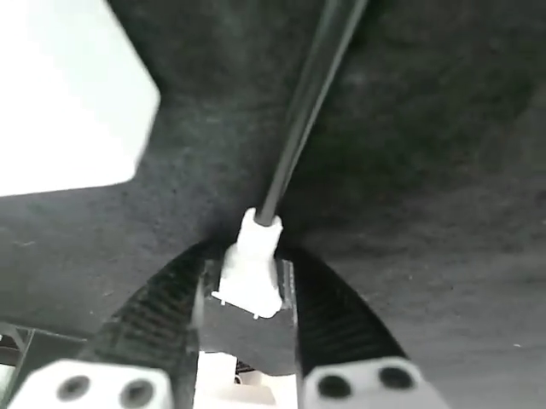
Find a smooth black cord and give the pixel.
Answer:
[307,102]

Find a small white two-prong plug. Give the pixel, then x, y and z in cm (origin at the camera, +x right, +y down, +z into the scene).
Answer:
(254, 256), at (-0.4, 1.7, 11.1)

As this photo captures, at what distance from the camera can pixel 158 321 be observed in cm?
9.1

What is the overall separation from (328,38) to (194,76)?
25 millimetres

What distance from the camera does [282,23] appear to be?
0.198 feet

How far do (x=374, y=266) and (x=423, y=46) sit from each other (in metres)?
0.082

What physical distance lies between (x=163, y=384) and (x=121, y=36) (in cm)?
6.3

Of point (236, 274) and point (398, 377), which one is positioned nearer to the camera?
point (398, 377)

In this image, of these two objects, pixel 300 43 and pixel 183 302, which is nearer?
pixel 300 43

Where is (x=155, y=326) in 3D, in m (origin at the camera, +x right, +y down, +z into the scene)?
(-0.026, 0.030, 0.090)

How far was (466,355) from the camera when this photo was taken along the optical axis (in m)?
0.210

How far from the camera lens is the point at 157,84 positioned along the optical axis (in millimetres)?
72

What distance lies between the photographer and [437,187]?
0.302 feet

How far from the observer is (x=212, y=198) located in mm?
103

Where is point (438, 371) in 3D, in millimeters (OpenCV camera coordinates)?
(106, 109, 244)

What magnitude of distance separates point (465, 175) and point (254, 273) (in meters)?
0.062

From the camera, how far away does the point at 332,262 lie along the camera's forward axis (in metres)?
0.128

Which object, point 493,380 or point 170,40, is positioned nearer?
point 170,40

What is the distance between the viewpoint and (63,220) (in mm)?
118
